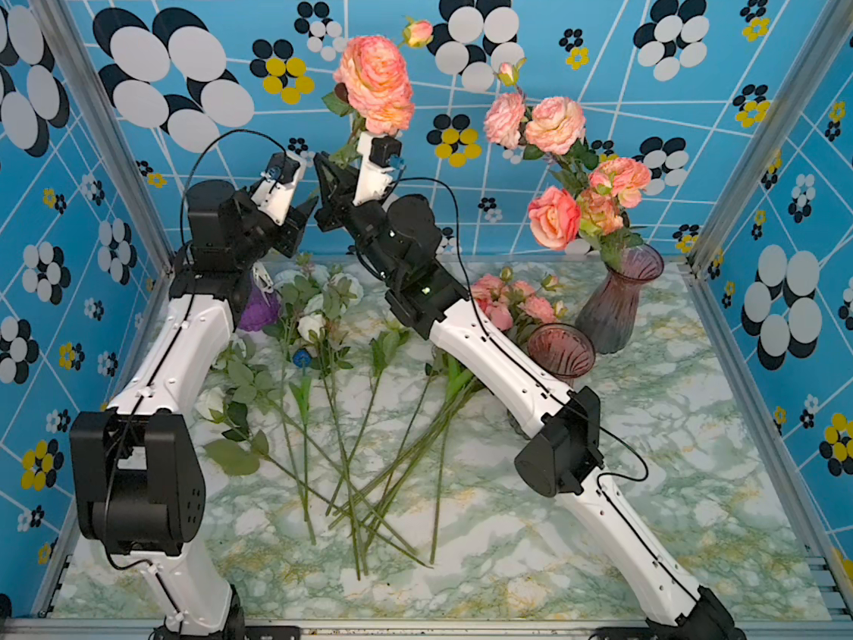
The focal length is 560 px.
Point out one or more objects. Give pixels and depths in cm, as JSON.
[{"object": "pink peony flower stem", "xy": [548, 127], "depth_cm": 74.9}, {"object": "single pink rose stem", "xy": [555, 217], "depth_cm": 68.3}]
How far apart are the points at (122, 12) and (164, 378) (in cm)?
66.5
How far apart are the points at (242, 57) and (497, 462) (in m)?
0.800
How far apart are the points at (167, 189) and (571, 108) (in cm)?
79.4
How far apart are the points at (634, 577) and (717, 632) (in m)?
0.108
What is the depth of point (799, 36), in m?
0.894
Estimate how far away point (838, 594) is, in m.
0.818
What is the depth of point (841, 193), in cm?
87.5
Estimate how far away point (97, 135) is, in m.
0.990
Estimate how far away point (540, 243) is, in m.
0.705
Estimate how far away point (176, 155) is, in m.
1.067
